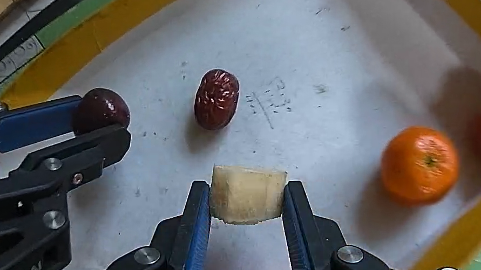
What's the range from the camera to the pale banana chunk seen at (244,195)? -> 110 mm
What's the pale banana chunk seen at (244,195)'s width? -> 25 mm
